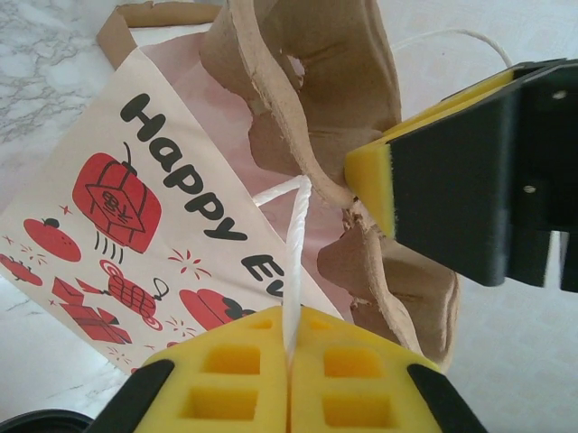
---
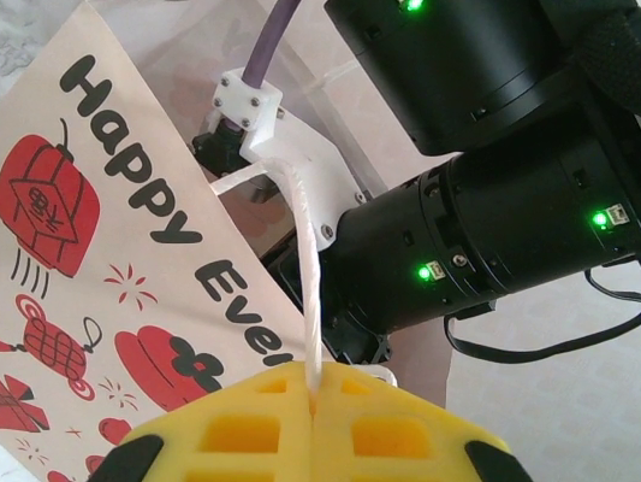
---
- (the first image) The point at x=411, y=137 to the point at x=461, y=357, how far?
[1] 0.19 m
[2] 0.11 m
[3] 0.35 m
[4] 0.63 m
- [4] 0.63 m
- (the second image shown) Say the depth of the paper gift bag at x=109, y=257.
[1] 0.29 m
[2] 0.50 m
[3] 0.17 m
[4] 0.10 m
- [3] 0.17 m
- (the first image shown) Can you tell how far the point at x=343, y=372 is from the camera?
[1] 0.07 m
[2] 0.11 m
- [1] 0.07 m
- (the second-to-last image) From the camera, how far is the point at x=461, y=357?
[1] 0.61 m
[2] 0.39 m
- [1] 0.61 m
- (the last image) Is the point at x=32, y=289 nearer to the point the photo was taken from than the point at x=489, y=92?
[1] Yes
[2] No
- [2] No
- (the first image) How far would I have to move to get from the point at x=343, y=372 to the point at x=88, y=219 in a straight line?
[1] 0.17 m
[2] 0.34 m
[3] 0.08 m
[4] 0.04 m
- [1] 0.17 m
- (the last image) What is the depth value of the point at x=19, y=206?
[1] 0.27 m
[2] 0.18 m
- [2] 0.18 m
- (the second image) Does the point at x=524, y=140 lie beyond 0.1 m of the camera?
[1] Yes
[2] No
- [1] Yes
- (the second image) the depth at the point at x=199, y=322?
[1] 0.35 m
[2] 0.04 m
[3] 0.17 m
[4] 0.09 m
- [3] 0.17 m
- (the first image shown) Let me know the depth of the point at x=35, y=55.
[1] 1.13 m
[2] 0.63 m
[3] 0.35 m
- [3] 0.35 m
